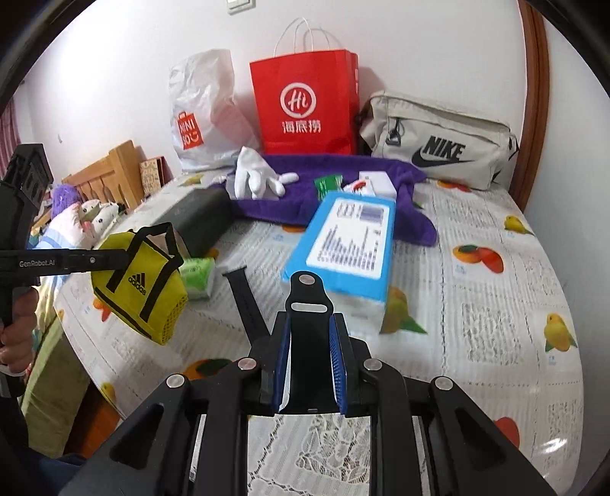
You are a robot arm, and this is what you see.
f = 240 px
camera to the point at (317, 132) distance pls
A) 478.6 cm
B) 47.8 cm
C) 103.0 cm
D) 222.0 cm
B
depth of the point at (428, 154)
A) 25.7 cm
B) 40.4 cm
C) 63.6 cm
B
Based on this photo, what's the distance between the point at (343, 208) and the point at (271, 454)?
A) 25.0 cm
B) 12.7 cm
A
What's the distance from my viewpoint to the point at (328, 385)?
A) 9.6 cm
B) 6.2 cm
A
